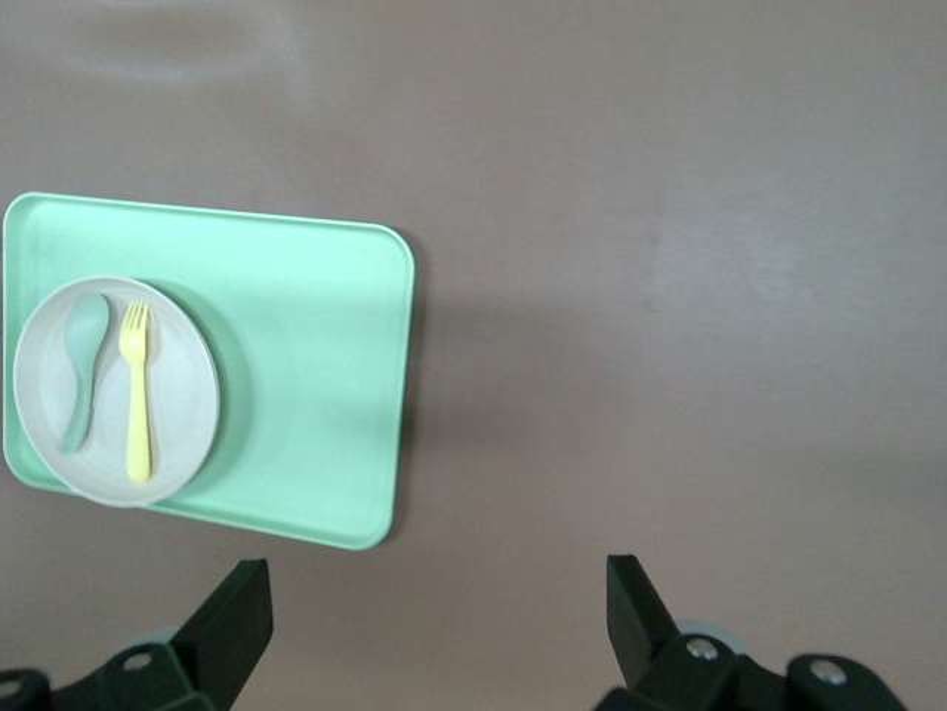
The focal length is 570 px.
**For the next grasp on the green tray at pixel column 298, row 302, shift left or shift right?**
left

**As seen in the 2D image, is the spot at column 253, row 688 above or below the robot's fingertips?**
below

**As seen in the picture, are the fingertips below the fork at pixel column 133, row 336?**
yes

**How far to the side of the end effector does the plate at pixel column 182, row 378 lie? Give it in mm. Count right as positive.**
-239

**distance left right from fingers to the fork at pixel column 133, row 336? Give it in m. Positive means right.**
-0.276

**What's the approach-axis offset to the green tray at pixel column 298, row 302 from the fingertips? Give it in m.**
0.315

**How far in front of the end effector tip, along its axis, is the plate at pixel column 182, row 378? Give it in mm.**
330

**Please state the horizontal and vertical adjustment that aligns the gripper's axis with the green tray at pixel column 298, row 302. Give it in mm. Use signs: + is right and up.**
-132, 69

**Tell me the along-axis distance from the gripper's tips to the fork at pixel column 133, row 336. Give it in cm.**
32.6

